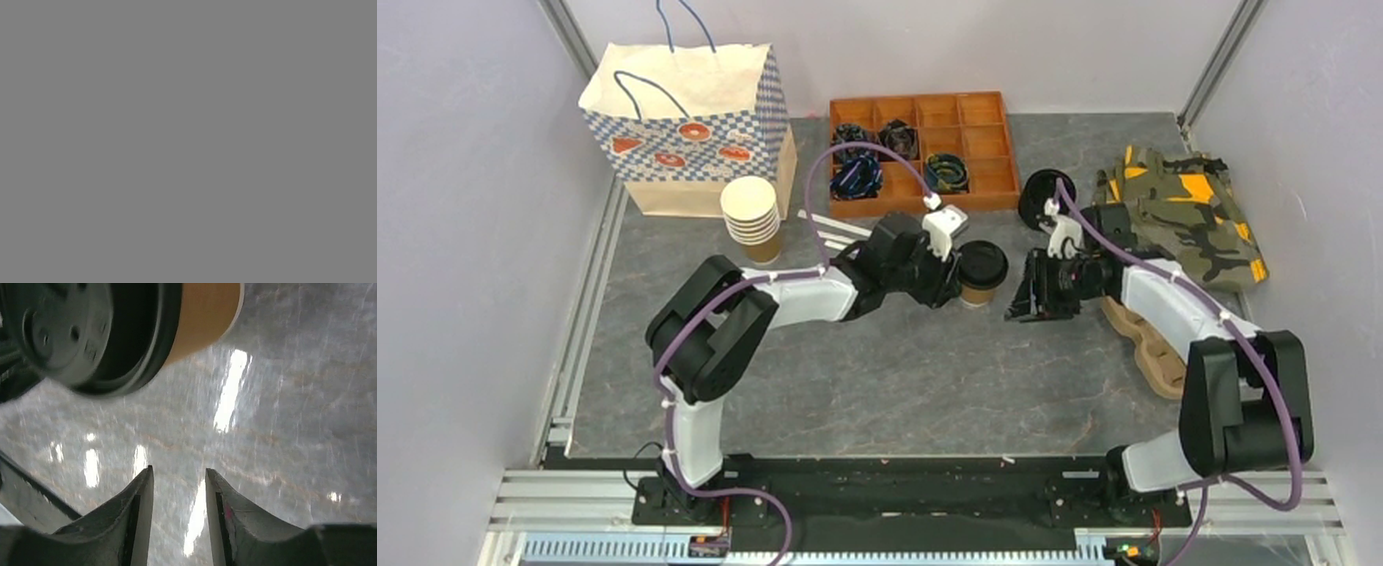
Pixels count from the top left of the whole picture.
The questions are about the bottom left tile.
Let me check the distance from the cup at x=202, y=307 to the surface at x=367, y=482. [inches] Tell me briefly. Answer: Going straight from the cup at x=202, y=307 to the surface at x=367, y=482 covers 5.2 in.
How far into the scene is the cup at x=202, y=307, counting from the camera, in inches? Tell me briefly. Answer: The cup at x=202, y=307 is at a depth of 4.3 in.
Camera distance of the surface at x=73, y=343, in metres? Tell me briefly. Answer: The range from the camera to the surface at x=73, y=343 is 0.099 m.
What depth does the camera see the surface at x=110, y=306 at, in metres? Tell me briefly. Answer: The range from the camera to the surface at x=110, y=306 is 0.084 m.
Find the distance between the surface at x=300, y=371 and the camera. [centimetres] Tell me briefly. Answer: From where the picture was taken, the surface at x=300, y=371 is about 15.9 cm away.
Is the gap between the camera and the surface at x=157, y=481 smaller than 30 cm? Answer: yes
